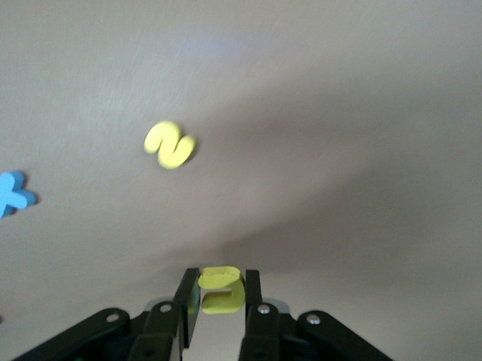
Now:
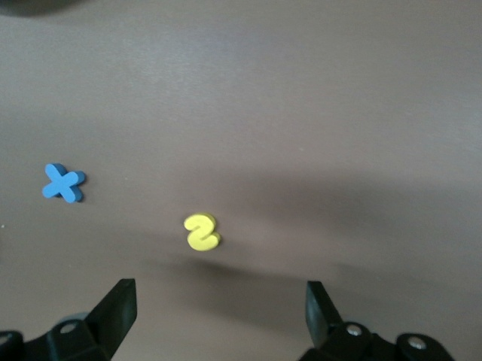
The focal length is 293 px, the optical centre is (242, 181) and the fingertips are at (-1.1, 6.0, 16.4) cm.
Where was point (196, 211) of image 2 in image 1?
[151, 125]
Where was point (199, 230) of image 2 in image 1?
[164, 143]
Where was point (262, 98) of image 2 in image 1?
out of view
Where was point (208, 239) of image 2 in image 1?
[181, 146]
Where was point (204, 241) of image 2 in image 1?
[178, 151]
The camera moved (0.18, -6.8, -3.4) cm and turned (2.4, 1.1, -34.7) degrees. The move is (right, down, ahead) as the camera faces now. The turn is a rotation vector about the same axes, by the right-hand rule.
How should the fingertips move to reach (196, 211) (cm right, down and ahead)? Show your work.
Match in image 1: (151, 125)
Lens distortion: small
With the camera's turn undone = (151, 125) rotated by (-2.4, -1.1, 34.7) degrees = (190, 94)
Parallax in y = 94 - 211 = -117 px
Pixels from centre = 94 - 181 = -87 px
Depth = (focal length * move down - pixels from centre * move ahead) / parallax = (293 * (-6.8) - (-87) * (-3.4)) / (-117) = (-1992.4 - 295.8) / (-117) = -2288.2 / (-117) = 19.6 cm
Right of the camera = (x - centre x) * depth / focal length = (196 - 242) * 19.6 / 293 = -3.1 cm
Down from the camera = (y - centre y) * depth / focal length = (211 - 181) * 19.6 / 293 = 2.0 cm
From the fingertips = (right, down, depth) - fingertips = (-3.1, 2.0, 19.6) - (-1.1, 6.0, 16.4) = (-2.0, -4.0, 3.2) cm
Between the fingers? no
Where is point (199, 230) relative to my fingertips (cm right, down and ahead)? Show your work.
Match in image 1: (164, 143)
Lens distortion: small
With the camera's turn undone = (164, 143) rotated by (-2.4, -1.1, 34.7) degrees = (191, 115)
Parallax in y = 115 - 230 = -115 px
Pixels from centre = 115 - 181 = -66 px
Depth = (focal length * move down - pixels from centre * move ahead) / parallax = (293 * (-6.8) - (-66) * (-3.4)) / (-115) = (-1992.4 - 224.4) / (-115) = -2216.8 / (-115) = 19.3 cm
Right of the camera = (x - centre x) * depth / focal length = (199 - 242) * 19.3 / 293 = -2.8 cm
Down from the camera = (y - centre y) * depth / focal length = (230 - 181) * 19.3 / 293 = 3.2 cm
From the fingertips = (right, down, depth) - fingertips = (-2.8, 3.2, 19.3) - (-1.1, 6.0, 16.4) = (-1.7, -2.8, 2.9) cm
Between the fingers? no
